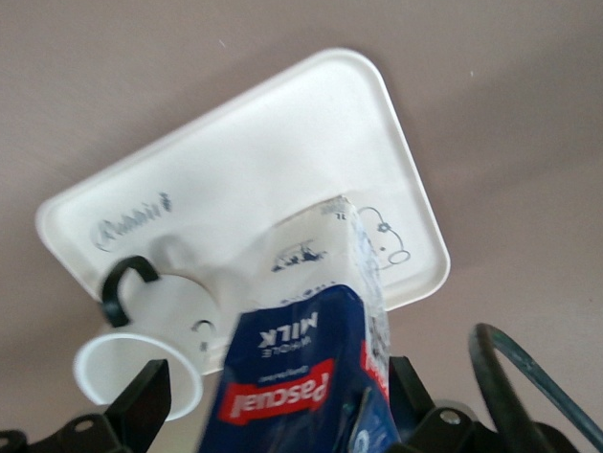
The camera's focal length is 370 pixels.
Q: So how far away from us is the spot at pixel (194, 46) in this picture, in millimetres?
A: about 257 millimetres
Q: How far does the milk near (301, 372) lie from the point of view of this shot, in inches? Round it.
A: about 6 inches
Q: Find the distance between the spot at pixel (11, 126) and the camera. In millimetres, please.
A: about 285 millimetres
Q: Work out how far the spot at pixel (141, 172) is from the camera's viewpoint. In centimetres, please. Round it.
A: about 29 centimetres
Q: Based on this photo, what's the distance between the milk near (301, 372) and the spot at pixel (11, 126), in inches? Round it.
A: about 12 inches
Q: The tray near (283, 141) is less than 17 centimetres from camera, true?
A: no
